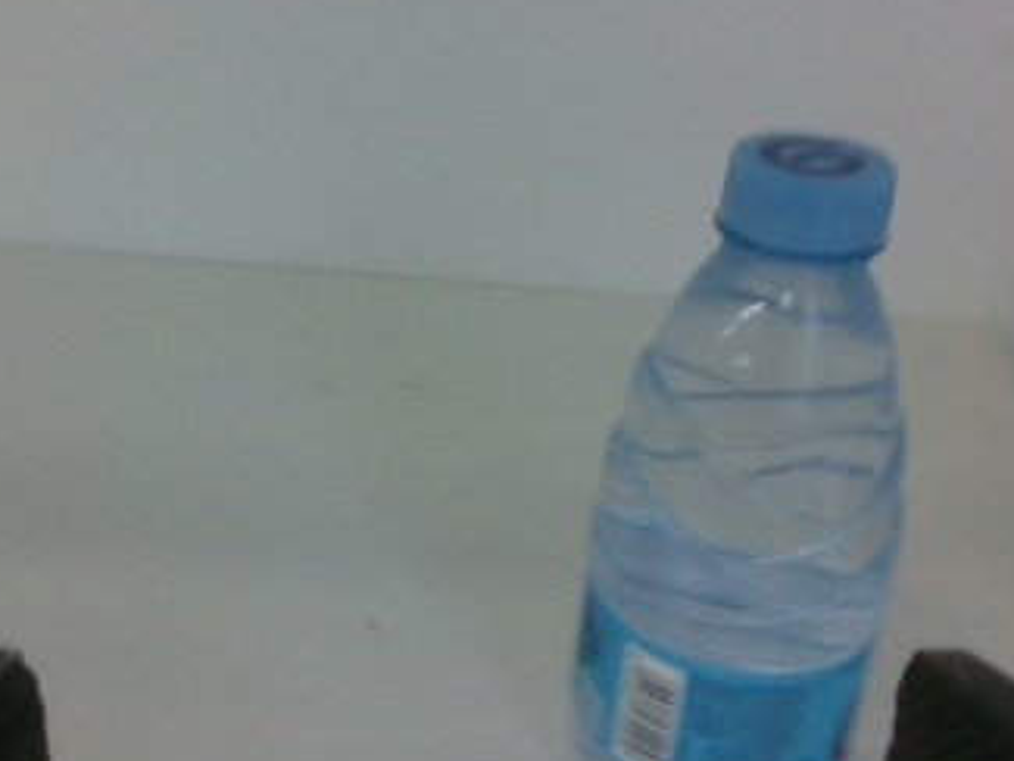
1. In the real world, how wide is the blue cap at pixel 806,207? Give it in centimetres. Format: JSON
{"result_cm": 2.9}
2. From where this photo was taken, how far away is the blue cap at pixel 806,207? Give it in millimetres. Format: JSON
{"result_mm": 256}
